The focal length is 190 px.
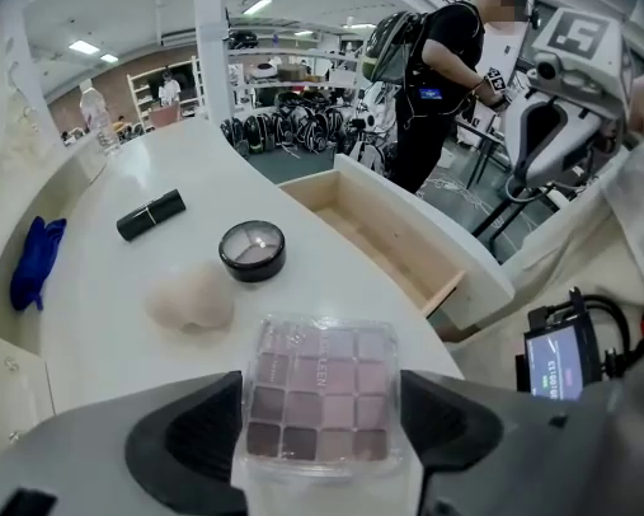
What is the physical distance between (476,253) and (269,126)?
2409 mm

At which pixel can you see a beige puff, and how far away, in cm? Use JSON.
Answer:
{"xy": [189, 300], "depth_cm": 9.0}

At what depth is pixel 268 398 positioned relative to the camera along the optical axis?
89 mm

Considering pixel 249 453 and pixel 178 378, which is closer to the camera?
pixel 249 453

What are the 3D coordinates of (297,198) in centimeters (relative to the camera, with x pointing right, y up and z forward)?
(-4.7, 11.8, 37.6)

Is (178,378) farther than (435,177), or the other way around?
(435,177)

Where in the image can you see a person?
(441, 69)

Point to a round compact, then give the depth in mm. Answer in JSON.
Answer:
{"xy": [252, 248], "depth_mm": 134}

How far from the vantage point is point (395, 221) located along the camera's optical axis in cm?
32.7

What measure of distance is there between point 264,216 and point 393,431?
0.200m

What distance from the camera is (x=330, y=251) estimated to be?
164 millimetres

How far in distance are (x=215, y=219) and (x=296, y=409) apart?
0.179 metres

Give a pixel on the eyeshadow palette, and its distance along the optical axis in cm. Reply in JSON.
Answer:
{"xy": [323, 367], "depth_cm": 10.3}

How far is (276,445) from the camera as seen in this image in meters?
0.072

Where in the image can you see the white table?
(106, 334)

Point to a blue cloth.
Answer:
(38, 259)

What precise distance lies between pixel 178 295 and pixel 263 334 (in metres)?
0.056

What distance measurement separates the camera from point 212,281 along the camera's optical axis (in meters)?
0.100

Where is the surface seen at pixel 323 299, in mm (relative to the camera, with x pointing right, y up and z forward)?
(1, -29, 133)

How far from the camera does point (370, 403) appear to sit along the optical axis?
0.300ft

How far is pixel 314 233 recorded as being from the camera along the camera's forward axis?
0.176 meters

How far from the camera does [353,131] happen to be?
5.588ft

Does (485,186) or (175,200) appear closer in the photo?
(175,200)
